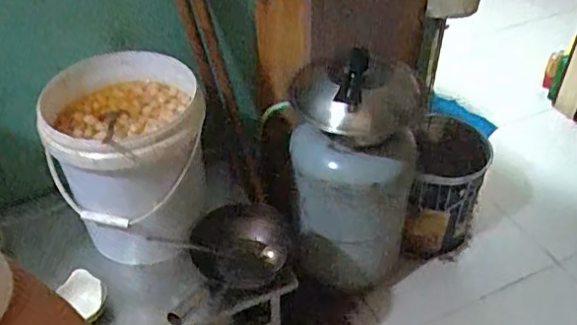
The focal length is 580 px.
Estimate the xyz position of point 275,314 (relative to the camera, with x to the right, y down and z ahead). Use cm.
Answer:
(-3.4, 38.4, 147.5)

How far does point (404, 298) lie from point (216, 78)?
2.935 ft

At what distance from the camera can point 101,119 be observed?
1171mm

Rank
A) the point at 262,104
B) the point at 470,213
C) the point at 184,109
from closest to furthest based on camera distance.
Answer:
the point at 184,109, the point at 262,104, the point at 470,213

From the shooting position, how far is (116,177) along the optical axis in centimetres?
111.3

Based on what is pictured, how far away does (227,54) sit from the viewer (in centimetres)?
136.8

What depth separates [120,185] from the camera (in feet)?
3.658

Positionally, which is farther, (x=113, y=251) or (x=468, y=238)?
(x=468, y=238)

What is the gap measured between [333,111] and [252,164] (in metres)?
0.322

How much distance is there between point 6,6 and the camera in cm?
125.2

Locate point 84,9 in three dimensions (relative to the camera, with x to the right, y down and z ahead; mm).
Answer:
(-447, -335, 1279)

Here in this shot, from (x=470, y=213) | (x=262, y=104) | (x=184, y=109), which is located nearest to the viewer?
(x=184, y=109)

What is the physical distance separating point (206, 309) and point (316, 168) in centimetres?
43.4

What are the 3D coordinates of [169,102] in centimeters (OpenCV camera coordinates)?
(-24.2, -12.2, 119.4)

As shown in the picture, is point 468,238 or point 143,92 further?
point 468,238

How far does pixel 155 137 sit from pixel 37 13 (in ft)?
1.470

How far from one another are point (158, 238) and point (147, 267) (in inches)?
2.70

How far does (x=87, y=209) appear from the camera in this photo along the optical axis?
1.136 metres

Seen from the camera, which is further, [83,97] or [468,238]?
[468,238]

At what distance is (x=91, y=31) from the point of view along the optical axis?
1282 millimetres

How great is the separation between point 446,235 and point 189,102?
0.936 meters

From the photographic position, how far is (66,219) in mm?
1283

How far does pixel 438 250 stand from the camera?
1.778 m
